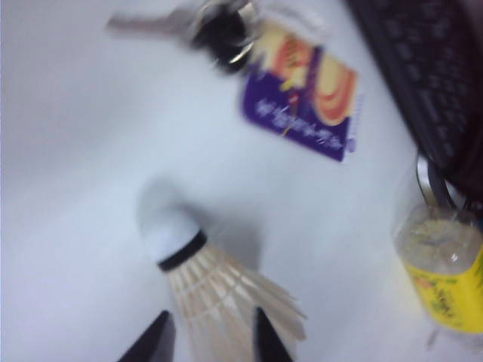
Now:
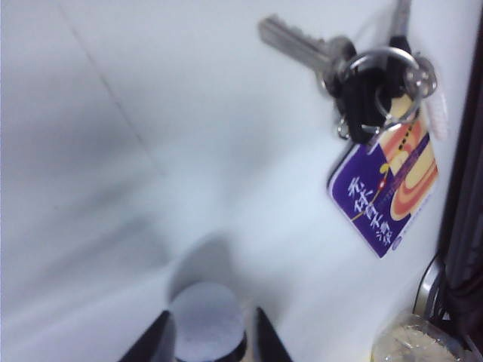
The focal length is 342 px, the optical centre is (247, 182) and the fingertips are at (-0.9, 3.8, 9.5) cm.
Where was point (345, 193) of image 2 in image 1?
[257, 116]
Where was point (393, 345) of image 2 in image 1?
[414, 240]
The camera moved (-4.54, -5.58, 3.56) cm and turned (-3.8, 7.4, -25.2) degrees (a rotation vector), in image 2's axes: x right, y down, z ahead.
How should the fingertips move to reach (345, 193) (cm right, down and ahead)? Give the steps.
In image 1: (257, 116)
Lens distortion: small
Corrected for the turn = (257, 116) rotated by (3.8, -7.4, 25.2) degrees = (247, 94)
Disparity in y = 94 − 193 = -99 px
Pixels from centre = 94 − 182 = -88 px
Depth = (focal length × move down − pixels from centre × move ahead) / disparity = (342 × (-5.58) − (-88) × 3.56) / (-99) = (-1908.36 − (-313.28)) / (-99) = -1595.08 / (-99) = 16.1 cm
Right of the camera = (x − centre x) × depth / focal length = (345 − 247) × 16.1 / 342 = 4.6 cm
Down from the camera = (y − centre y) × depth / focal length = (193 − 182) × 16.1 / 342 = 0.5 cm
Offset = (right, down, depth) − fingertips = (4.6, 0.5, 16.1) − (-0.9, 3.8, 9.5) = (5.5, -3.3, 6.6) cm
Between the fingers? no
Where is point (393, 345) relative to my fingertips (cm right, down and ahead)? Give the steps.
In image 1: (414, 240)
Lens distortion: small
Corrected for the turn = (414, 240) rotated by (3.8, -7.4, 25.2) degrees = (329, 268)
Disparity in y = 268 − 345 = -77 px
Pixels from centre = 268 − 182 = 86 px
Depth = (focal length × move down − pixels from centre × move ahead) / disparity = (342 × (-5.58) − 86 × 3.56) / (-77) = (-1908.36 − 306.16) / (-77) = -2214.52 / (-77) = 28.8 cm
Right of the camera = (x − centre x) × depth / focal length = (393 − 247) × 28.8 / 342 = 12.3 cm
Down from the camera = (y − centre y) × depth / focal length = (345 − 182) × 28.8 / 342 = 13.7 cm
Offset = (right, down, depth) − fingertips = (12.3, 13.7, 28.8) − (-0.9, 3.8, 9.5) = (13.2, 9.9, 19.3) cm
Between the fingers? no
